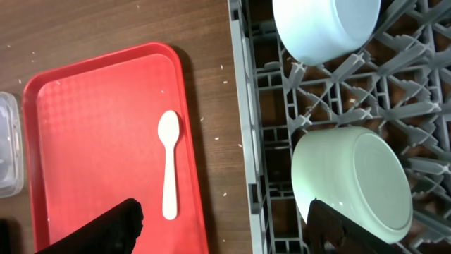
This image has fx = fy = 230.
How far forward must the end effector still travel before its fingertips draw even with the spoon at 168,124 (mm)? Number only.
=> 236
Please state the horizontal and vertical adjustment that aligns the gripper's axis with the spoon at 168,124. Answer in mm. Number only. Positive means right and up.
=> (-83, -67)
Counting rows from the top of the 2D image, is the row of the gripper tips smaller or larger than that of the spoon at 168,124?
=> larger
